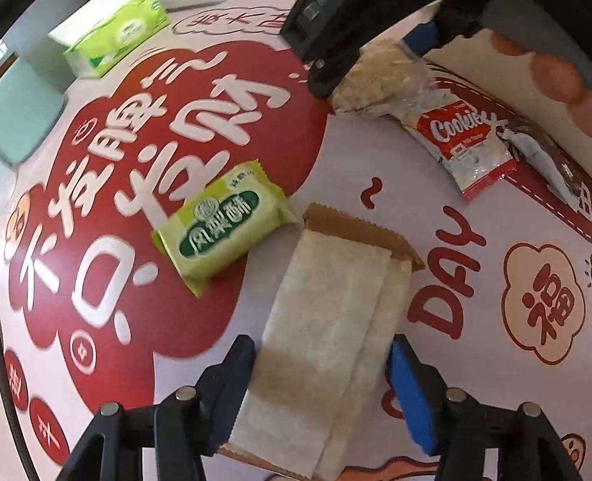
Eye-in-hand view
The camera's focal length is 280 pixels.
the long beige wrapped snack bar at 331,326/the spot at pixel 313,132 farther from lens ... the spot at pixel 313,132
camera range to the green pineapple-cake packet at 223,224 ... 124 mm
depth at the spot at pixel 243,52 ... 207 mm
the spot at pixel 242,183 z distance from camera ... 132 mm
